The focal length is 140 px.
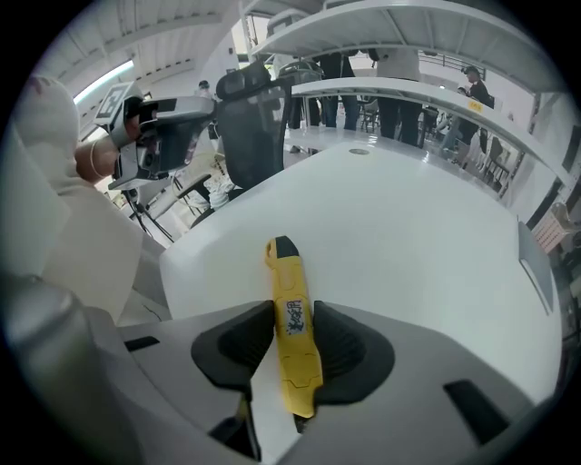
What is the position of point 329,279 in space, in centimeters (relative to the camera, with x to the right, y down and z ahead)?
(3.5, 4.4, 13.3)

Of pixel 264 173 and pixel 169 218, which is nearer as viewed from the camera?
pixel 264 173

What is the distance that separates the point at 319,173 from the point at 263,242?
200mm

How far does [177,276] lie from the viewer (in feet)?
0.52

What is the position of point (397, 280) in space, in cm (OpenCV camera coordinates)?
(10.6, 4.6, 12.0)

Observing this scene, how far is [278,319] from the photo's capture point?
98 mm

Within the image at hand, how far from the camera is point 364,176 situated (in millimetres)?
251

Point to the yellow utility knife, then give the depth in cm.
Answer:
(285, 272), 11.3 cm

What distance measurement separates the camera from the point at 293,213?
0.20 meters

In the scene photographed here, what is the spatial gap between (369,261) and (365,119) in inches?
168.39

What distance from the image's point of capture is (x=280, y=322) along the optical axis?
97 millimetres

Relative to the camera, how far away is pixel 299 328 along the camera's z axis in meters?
0.10

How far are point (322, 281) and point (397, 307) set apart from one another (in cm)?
7.7

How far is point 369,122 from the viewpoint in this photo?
2.71 metres

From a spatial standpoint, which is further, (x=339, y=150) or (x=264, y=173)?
(x=264, y=173)

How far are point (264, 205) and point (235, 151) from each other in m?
0.72

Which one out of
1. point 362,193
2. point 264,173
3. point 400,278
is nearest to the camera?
point 400,278

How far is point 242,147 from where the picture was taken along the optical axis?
2.224 ft
